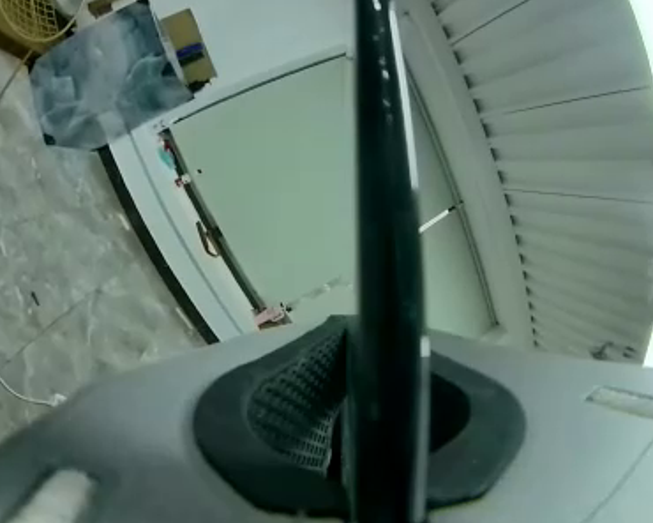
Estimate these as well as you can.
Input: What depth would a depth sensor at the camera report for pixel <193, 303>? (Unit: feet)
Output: around 6.5 feet
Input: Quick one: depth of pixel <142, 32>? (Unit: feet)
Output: around 2.9 feet
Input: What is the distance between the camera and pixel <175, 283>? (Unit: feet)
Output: around 6.3 feet
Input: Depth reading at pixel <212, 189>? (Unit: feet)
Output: around 6.3 feet
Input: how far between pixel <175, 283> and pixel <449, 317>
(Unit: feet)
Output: around 8.8 feet
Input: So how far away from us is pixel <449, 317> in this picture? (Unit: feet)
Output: around 9.4 feet
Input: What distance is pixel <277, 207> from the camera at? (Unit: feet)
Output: around 6.8 feet
